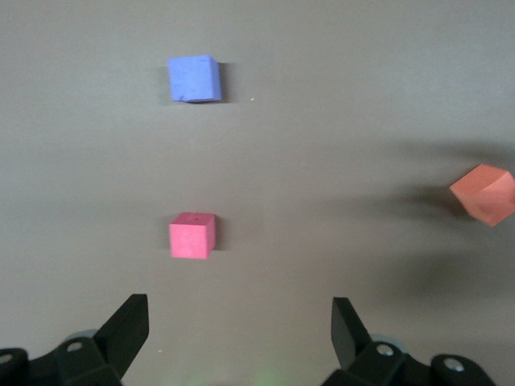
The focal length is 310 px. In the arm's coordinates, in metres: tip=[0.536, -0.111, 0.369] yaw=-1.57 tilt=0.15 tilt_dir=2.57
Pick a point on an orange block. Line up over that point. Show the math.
Orange block: pixel (485, 190)
Where the gripper would land: (272, 185)
Error right in the image ≈ 0.313 m
Error up in the image ≈ 0.003 m
Image right, in the arm's axes = (cos(yaw), sin(yaw)) = (cos(-1.57), sin(-1.57)) = (0.001, -1.000)
Image up, in the arm's axes = (-sin(yaw), cos(yaw)) = (1.000, 0.001)
Move = error right * image right + error up * image up = 0.313 * (0.001, -1.000) + 0.003 * (1.000, 0.001) = (0.003, -0.313) m
New position = tip + move = (0.536, -0.111) + (0.003, -0.313) = (0.539, -0.424) m
Length of the move = sqrt(0.003^2 + (-0.313)^2) = 0.313 m
Already lined up (within 0.02 m)? 0.313 >= 0.02, so no
